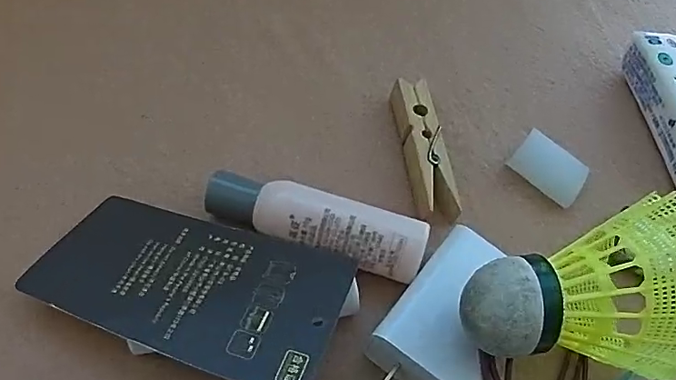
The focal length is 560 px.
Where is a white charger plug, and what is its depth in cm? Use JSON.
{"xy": [422, 345], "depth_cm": 14.9}
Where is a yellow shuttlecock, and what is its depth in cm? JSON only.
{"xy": [644, 295], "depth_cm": 12.8}
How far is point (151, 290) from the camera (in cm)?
16.3
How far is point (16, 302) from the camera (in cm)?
17.3
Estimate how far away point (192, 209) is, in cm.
19.1
